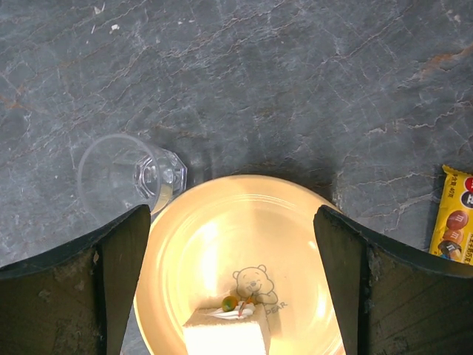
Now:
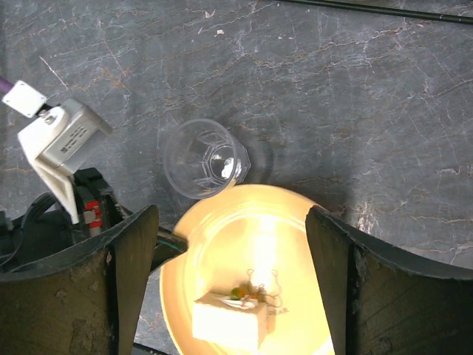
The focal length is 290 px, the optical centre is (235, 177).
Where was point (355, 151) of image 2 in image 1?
[281, 130]
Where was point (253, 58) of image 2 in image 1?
[156, 50]
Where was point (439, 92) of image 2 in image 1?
[350, 52]
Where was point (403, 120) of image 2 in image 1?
[322, 88]
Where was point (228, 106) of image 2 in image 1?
[141, 106]
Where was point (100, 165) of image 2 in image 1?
[14, 200]
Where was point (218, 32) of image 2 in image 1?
[113, 27]
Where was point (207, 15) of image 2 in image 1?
[97, 11]
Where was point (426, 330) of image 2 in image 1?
on the gripper
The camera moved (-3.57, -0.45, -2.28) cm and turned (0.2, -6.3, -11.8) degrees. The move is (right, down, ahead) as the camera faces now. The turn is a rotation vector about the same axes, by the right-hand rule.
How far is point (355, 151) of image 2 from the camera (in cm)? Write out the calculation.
Same point in image 1: (281, 130)
Lens distortion: small
Without the rotation = (281, 130) rotated by (-0.2, 6.3, 11.8) degrees = (323, 144)
Shift in x = 323 − 355 = -32 px
Pixels from centre = 323 − 235 = 88 px
Depth = (focal length × move right − pixels from centre × move ahead) / shift = (290 × (-3.57) − 88 × (-2.28)) / (-32) = (-1035.3 − (-200.64)) / (-32) = -834.66 / (-32) = 26.1 cm
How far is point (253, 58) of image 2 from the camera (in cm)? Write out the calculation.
Same point in image 1: (156, 50)
Lens distortion: small
Without the rotation = (156, 50) rotated by (-0.2, 6.3, 11.8) degrees = (216, 44)
Shift in x = 216 − 253 = -37 px
Pixels from centre = 216 − 235 = -19 px
Depth = (focal length × move right − pixels from centre × move ahead) / shift = (290 × (-3.57) − (-19) × (-2.28)) / (-37) = (-1035.3 − 43.32) / (-37) = -1078.62 / (-37) = 29.2 cm
